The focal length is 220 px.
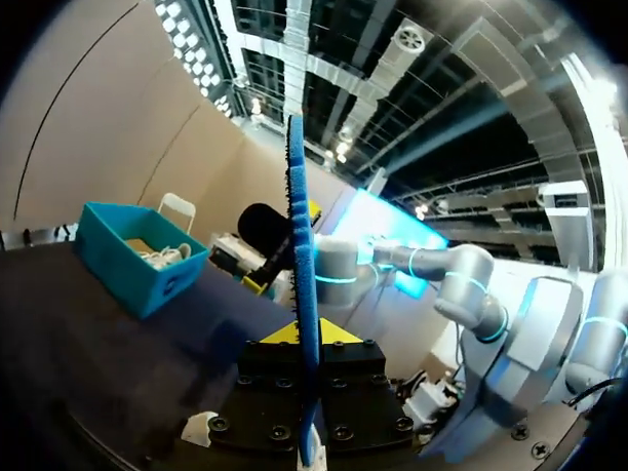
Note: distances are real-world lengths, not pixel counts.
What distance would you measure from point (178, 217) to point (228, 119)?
4.295 ft

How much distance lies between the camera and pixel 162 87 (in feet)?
4.022

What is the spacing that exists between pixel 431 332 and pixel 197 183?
11.611 ft

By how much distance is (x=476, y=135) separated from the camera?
3392 millimetres

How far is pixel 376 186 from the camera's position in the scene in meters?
6.506

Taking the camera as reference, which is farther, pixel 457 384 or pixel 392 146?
pixel 392 146

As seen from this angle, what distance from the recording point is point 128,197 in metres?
1.658

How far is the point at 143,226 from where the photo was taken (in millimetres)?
635

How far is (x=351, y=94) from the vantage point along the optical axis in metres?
4.655

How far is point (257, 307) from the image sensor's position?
0.864 metres

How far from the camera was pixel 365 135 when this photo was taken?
6.062 meters

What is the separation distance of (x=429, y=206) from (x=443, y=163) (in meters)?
1.821

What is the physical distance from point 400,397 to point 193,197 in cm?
341.9

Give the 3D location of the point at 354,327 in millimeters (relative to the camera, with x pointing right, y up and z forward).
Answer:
(453, -1029, 2241)

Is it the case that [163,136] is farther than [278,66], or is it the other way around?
[278,66]

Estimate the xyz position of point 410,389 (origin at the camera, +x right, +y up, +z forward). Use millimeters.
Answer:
(1230, -1939, 2030)

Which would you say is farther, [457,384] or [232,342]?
[457,384]

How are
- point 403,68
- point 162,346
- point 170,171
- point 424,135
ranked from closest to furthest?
point 162,346, point 170,171, point 403,68, point 424,135

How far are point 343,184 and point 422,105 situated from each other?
3.605 meters

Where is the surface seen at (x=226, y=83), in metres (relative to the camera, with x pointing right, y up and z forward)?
(-2.812, 4.906, 5.322)

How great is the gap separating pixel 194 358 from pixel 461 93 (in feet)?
16.134

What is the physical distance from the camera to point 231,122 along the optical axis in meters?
2.290

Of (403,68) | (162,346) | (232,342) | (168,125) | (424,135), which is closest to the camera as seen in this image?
(162,346)
